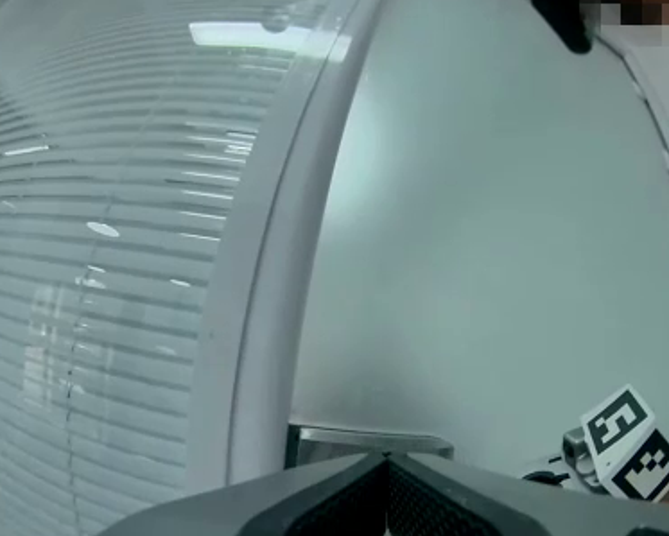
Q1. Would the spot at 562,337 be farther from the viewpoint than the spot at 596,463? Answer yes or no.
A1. yes

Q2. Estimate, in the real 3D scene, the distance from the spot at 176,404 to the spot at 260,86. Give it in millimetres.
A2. approximately 351 mm

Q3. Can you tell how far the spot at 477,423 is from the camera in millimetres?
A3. approximately 253 mm

